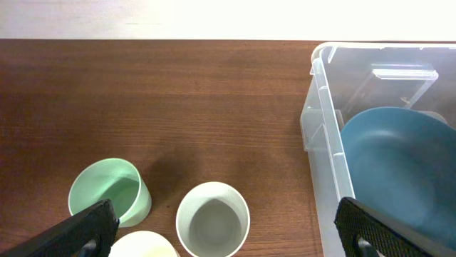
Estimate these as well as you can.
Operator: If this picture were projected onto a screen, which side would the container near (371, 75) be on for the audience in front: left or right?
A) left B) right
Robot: B
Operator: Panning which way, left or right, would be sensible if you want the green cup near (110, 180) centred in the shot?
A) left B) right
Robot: A
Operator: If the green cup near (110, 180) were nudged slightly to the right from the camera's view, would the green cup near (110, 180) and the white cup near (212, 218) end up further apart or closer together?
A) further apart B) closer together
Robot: B
